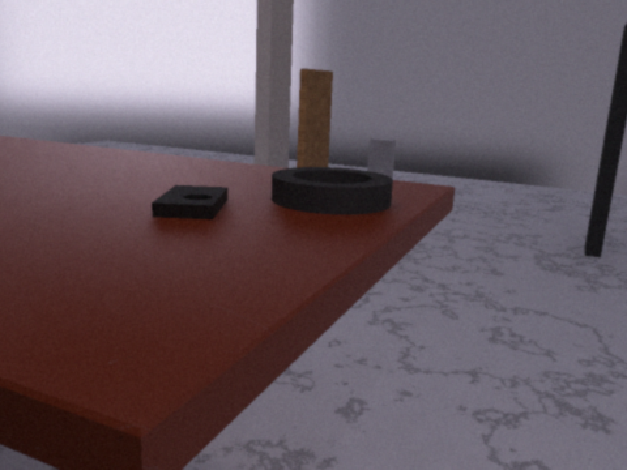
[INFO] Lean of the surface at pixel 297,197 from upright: 0°
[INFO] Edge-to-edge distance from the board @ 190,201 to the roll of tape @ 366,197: 4 centimeters
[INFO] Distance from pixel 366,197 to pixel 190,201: 15 centimeters
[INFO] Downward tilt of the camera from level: 15°
